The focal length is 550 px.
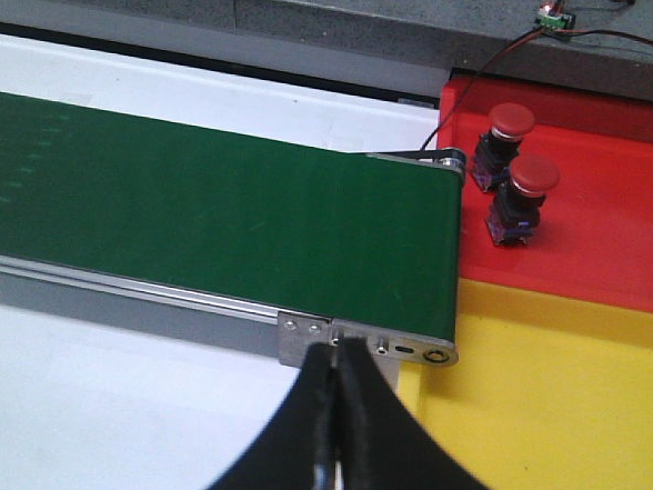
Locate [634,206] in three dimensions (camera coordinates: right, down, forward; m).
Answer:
(0.285, -0.036, 0.506)

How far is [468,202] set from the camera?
0.50 meters

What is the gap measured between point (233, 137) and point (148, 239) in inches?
4.44

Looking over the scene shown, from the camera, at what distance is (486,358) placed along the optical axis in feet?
1.32

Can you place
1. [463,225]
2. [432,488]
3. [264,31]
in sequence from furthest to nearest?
[264,31]
[463,225]
[432,488]

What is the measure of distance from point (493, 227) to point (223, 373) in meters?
0.25

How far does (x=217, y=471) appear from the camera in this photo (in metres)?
0.35

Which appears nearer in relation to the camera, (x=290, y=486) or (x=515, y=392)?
(x=290, y=486)

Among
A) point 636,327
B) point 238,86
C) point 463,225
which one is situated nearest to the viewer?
point 636,327

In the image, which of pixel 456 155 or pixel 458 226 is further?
pixel 456 155

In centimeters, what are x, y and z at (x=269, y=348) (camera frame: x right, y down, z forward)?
(-4.2, 7.6, 40.3)

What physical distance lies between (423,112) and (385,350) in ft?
1.05

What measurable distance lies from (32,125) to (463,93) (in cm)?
38.8

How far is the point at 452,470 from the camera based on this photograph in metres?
0.07

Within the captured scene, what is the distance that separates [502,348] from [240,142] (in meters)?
0.25

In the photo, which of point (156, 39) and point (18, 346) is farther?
point (156, 39)

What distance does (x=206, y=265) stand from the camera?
358 mm

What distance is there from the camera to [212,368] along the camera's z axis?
390 mm

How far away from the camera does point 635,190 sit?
51.8cm

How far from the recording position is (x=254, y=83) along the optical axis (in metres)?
0.59

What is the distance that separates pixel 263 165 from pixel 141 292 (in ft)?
0.43

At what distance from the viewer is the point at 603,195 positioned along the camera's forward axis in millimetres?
513

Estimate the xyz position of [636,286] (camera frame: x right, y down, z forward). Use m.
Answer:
(0.254, 0.034, 0.450)
